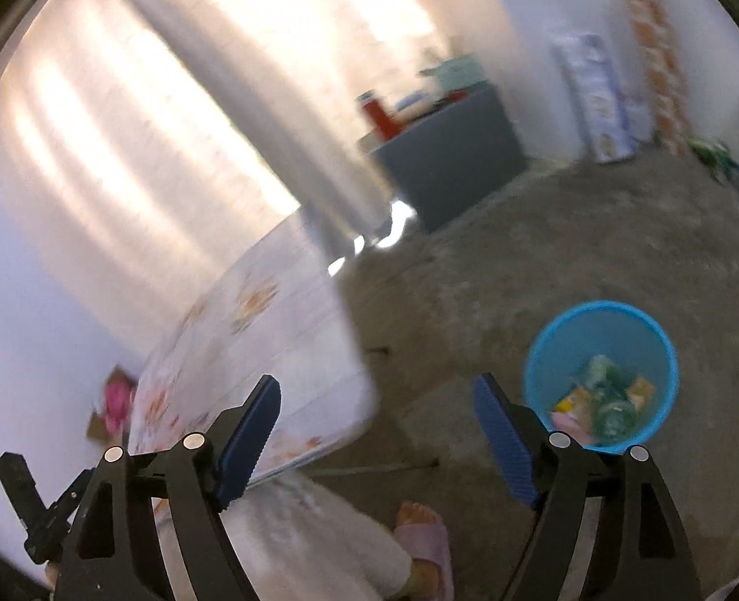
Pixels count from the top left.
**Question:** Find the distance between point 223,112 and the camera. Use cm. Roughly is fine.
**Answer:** 89

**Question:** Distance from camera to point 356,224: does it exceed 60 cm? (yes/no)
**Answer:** yes

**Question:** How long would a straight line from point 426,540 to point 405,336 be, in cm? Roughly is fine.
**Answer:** 58

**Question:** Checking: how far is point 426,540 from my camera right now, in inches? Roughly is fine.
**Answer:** 18

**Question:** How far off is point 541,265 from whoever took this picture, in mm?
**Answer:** 790

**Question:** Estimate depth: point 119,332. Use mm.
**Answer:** 1105

